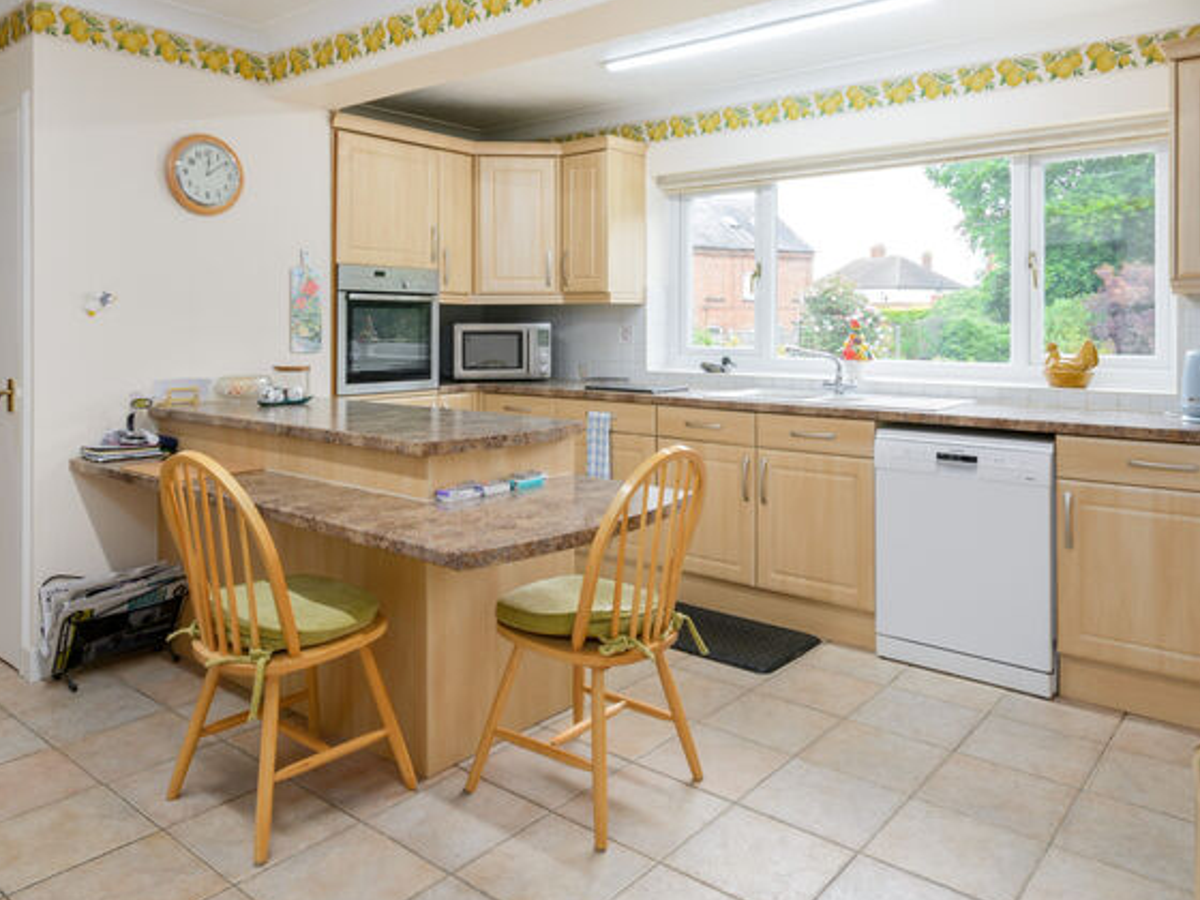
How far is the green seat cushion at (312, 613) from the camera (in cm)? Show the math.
Opposite edges: (236, 620), (374, 600)
True span ≈ 36.0 cm
Span in the image = √((374 − 236)² + (620 − 600)²) = 139 px
Focal length ≈ 940 px
Depth = focal length × true span ÷ span in the image = 940 × 36.0 ÷ 139 = 243.5 cm
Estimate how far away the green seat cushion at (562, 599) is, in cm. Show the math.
Opposite edges: (498, 600), (632, 612)
True span ≈ 34.7 cm
Span in the image = √((632 − 498)² + (612 − 600)²) = 135 px
Depth = focal length × true span ÷ span in the image = 940 × 34.7 ÷ 135 = 241.6 cm
